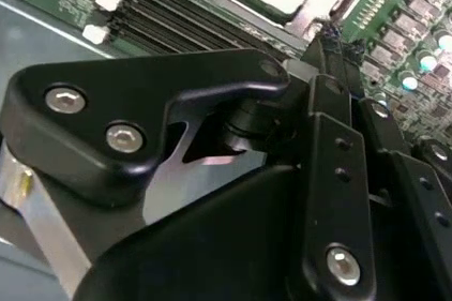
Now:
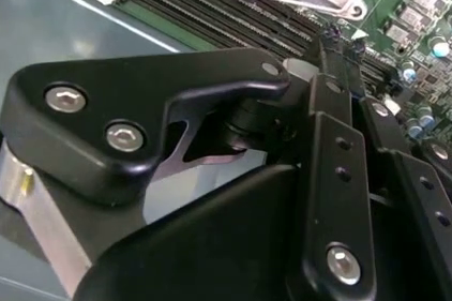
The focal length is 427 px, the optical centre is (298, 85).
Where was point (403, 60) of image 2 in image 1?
[375, 91]
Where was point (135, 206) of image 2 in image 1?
on the gripper
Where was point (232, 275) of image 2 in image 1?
on the gripper
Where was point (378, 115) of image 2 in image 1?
on the gripper
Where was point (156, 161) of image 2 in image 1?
on the gripper
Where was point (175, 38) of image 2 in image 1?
hidden
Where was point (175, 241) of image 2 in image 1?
on the gripper
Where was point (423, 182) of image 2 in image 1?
on the gripper
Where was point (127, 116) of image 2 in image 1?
on the gripper
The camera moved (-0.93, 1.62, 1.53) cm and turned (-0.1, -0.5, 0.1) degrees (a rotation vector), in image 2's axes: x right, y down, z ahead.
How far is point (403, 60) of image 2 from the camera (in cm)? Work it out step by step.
Same point in image 1: (375, 91)
Lens distortion: small
Without the rotation = (375, 91) rotated by (0.1, 0.5, -0.1) degrees = (379, 90)
Shift in y = 90 − 60 = 30 px
Pixels from centre = 90 − 85 = 5 px
Depth = (focal length × move down − pixels from centre × move ahead) / shift = (427 × 1.62 − 5 × 1.53) / 30 = (691.74 − 7.65) / 30 = 684.09 / 30 = 22.8 cm
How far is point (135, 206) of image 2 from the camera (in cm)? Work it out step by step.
Same point in image 1: it moves with the camera, so can't triangulate
Estimated depth ≈ 7.2 cm
